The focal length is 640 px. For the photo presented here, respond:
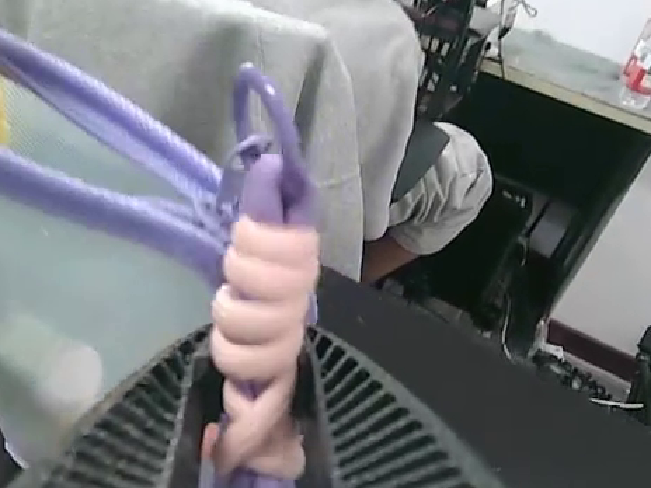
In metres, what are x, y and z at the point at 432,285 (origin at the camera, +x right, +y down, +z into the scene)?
(0.314, 0.121, 1.876)

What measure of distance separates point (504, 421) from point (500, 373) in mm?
41

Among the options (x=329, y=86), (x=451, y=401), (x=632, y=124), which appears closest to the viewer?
(x=451, y=401)

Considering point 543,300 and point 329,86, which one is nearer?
point 329,86

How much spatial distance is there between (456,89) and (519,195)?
463 millimetres

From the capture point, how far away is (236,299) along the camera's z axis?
0.116 m

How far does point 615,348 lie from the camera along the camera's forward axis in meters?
1.705

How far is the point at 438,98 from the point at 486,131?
53.1 centimetres

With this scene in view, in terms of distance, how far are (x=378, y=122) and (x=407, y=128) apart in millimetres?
54

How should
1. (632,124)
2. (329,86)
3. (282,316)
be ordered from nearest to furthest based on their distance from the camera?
1. (282,316)
2. (329,86)
3. (632,124)

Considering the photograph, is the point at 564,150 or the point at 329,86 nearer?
the point at 329,86

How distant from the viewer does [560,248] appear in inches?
74.34

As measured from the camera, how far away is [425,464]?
0.092 metres

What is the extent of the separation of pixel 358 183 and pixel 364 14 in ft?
0.563

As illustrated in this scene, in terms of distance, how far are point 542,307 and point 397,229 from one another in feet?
2.746

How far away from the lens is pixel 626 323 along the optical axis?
1685 millimetres

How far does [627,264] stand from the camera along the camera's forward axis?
1.652 meters

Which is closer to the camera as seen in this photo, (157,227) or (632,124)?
(157,227)

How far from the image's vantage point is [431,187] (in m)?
1.096

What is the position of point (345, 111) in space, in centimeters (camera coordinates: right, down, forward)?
(1.8, -11.6, 55.2)

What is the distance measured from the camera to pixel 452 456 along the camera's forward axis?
0.305 ft

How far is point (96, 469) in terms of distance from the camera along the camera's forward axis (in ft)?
0.294

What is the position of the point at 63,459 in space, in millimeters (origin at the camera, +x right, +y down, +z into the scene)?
(-37, 31, 90)
